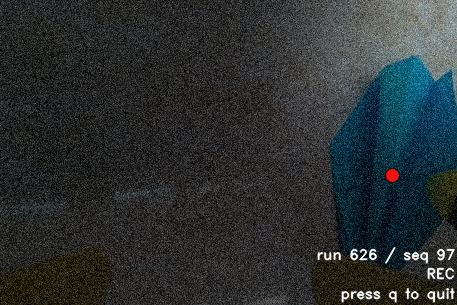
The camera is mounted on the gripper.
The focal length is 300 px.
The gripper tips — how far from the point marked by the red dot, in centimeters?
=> 19.0 cm
